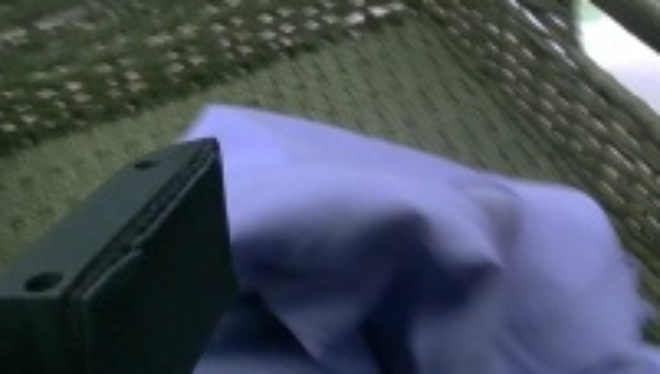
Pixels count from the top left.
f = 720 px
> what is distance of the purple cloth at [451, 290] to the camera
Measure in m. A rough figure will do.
0.15 metres
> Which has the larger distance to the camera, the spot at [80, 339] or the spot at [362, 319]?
the spot at [362, 319]
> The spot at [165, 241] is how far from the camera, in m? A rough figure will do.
0.08 metres
